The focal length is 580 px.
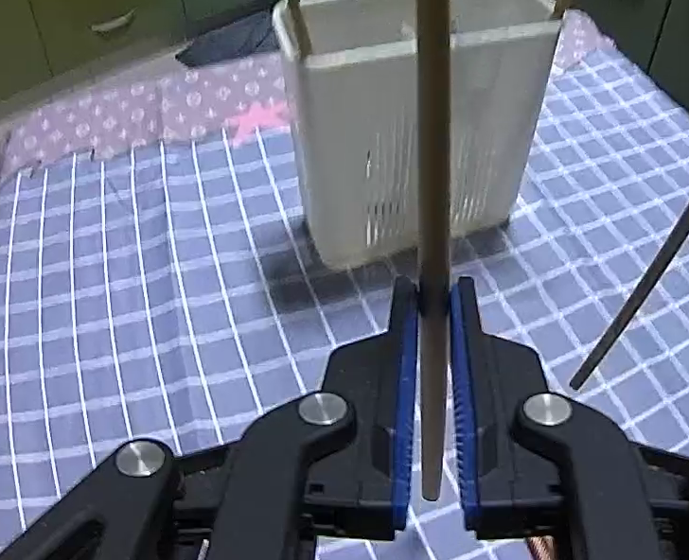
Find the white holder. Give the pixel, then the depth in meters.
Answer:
(358, 116), 0.269 meters

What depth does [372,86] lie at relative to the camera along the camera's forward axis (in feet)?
0.840

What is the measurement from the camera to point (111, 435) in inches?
12.14

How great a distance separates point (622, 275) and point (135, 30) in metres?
1.708

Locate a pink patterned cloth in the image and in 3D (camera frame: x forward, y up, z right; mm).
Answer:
(133, 110), at (473, 139, -188)

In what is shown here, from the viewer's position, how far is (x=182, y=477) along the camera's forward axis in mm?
79

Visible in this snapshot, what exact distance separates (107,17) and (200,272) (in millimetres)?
1526

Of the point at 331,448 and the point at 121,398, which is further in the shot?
the point at 121,398

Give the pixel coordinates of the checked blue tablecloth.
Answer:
[133,289]

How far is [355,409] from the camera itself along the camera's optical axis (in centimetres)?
8.8

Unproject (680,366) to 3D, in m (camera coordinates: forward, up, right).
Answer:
(0.312, -0.062, 0.200)

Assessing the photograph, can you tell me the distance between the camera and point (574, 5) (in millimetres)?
916

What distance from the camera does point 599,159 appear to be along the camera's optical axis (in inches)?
16.47

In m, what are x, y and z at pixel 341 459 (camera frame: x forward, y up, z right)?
(0.082, -0.026, -0.001)

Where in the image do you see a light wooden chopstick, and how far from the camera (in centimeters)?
(431,61), 9.8 centimeters

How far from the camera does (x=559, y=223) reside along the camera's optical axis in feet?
1.256

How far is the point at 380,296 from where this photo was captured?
0.357m

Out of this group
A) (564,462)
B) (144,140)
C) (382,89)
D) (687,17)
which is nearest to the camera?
(564,462)

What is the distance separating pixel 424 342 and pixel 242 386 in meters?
0.217

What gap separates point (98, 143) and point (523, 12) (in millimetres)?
349

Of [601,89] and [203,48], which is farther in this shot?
[203,48]
